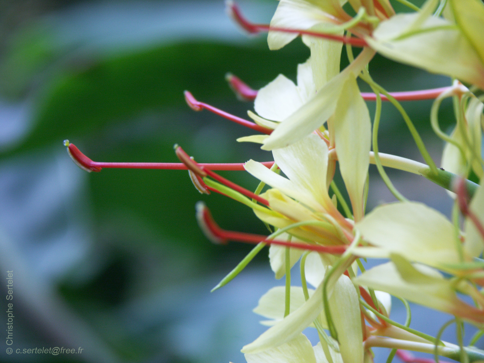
- shallower of the stamen tip at (205, 223) and the red stamen at (368, 96): the stamen tip
- the red stem segment at (171, 166) or the spot at (401, 209) farther away: the red stem segment at (171, 166)
- depth reading for the yellow petal at (353, 142): 139 millimeters
- the spot at (399, 47) z distance from camera: 121 millimeters
